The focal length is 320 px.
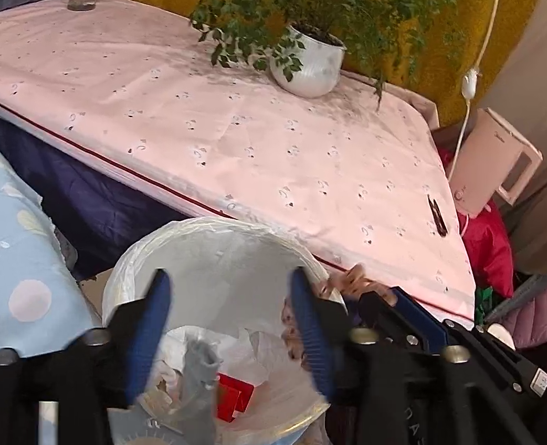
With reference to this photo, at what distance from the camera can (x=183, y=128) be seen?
0.45 meters

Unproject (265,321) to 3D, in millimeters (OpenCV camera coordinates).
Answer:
(-9, 151, 475)

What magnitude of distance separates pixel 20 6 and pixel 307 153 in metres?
1.06

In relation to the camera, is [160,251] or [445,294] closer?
[160,251]

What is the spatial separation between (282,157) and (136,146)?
0.721 feet

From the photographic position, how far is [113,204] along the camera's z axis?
26.15 inches

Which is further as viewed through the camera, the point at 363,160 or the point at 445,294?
the point at 363,160

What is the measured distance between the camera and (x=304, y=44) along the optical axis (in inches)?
22.41

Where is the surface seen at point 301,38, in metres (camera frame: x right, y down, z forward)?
(0.066, -0.359, 0.562)

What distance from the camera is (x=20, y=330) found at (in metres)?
0.22

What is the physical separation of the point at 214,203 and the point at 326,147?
10.53 inches

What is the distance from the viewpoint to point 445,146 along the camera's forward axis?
0.84 meters

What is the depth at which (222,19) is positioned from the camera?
537 mm

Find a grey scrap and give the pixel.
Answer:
(199, 391)

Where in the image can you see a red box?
(234, 396)

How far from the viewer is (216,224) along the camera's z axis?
0.37 meters

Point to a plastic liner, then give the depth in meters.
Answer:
[144, 265], 0.314 meters

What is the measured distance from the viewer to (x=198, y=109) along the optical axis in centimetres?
50.1

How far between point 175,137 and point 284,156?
16.8cm

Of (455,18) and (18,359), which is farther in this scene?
(455,18)
